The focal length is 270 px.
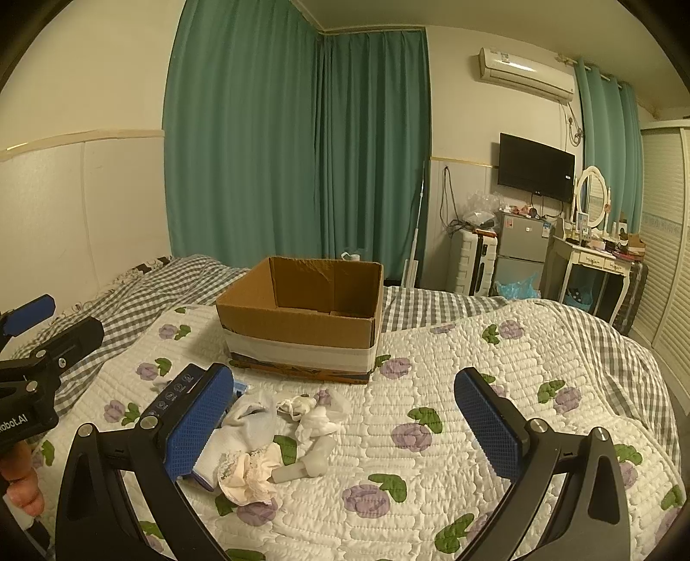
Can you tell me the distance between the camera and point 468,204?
184.8cm

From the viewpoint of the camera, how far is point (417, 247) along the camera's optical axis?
211.1cm

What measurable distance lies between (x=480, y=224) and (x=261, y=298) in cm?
160.3

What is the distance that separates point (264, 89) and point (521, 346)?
1664 millimetres

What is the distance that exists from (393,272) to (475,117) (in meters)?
1.536

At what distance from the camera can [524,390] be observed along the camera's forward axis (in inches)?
10.77

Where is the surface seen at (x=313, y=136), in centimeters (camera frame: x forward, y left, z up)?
(188.1, 24.4, 123.2)

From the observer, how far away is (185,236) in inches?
36.33

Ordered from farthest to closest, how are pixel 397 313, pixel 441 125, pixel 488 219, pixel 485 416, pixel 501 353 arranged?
pixel 441 125 > pixel 488 219 > pixel 397 313 > pixel 501 353 > pixel 485 416

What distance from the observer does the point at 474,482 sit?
19.8cm

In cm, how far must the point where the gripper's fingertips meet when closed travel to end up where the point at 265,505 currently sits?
19.3

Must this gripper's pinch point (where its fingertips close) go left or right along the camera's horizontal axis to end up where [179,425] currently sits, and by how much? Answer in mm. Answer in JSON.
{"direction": "left", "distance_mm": 50}

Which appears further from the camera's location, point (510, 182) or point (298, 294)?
point (510, 182)

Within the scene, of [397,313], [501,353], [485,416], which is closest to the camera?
[485,416]

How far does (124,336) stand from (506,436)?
1.859 ft

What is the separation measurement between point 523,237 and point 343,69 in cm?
199.0

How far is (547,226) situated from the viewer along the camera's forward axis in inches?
55.23

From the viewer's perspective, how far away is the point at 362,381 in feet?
1.146

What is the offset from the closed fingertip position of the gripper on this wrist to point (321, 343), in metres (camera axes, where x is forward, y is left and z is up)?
(0.194, 0.028, -0.029)

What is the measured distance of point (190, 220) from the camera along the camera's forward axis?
37.41 inches

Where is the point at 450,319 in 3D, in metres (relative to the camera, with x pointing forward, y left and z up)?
(0.450, -0.190, -0.053)

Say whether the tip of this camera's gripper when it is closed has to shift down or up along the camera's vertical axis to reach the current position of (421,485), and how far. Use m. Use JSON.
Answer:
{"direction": "down", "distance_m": 0.161}

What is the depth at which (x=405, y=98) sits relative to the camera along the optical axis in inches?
67.45

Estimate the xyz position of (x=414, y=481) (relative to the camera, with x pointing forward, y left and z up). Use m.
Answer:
(0.214, -0.072, -0.195)

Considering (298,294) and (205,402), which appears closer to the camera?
(205,402)

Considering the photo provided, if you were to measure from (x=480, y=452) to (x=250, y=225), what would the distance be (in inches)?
55.14

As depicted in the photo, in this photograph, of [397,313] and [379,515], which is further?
[397,313]
